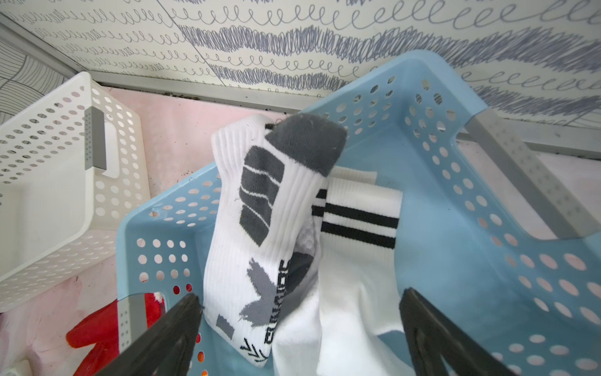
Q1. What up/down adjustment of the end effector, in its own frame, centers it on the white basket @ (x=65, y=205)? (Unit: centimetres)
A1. 8.8 cm down

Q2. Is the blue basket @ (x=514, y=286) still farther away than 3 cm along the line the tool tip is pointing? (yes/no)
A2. yes

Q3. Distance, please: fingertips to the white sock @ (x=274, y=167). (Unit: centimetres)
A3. 7.1 cm

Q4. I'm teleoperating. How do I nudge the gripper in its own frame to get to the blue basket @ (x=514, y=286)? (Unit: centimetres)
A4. 16.9 cm to the right / 5.3 cm down / 5.3 cm forward

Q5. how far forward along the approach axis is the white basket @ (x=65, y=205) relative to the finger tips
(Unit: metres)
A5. 0.215 m

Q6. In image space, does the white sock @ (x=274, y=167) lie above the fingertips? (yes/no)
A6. yes

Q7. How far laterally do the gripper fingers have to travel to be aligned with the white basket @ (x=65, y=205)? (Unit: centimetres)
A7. 36.5 cm to the left

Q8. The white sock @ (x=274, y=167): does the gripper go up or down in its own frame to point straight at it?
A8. up

